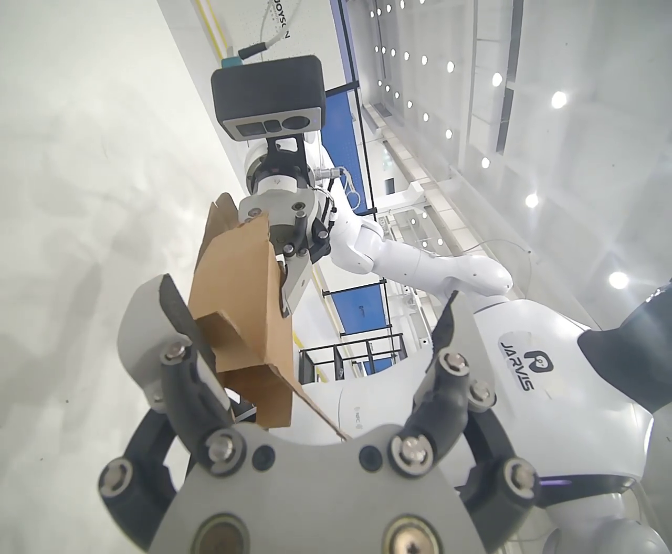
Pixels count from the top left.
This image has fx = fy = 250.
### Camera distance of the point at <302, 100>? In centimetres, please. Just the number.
14.4

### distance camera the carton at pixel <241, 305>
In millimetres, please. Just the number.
154

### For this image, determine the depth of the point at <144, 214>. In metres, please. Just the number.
0.318

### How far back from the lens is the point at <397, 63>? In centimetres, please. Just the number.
568.5

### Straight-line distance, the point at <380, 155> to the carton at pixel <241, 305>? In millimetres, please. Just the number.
6832

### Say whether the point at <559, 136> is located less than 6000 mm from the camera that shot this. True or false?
true

